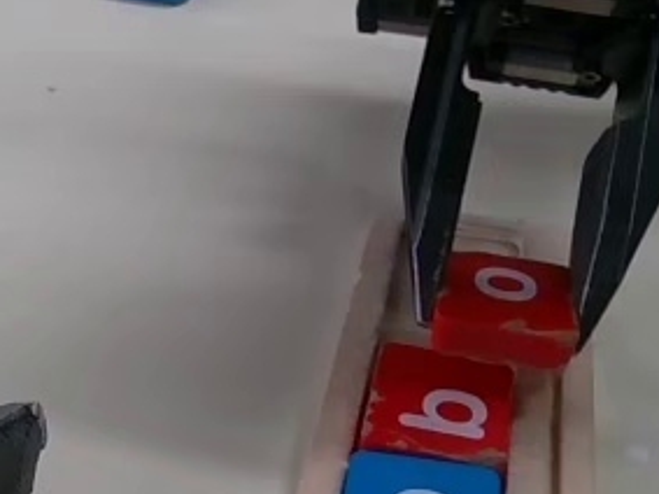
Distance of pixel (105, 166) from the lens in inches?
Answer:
11.0
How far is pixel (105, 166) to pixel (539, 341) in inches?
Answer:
5.8
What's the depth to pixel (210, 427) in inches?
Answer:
7.9
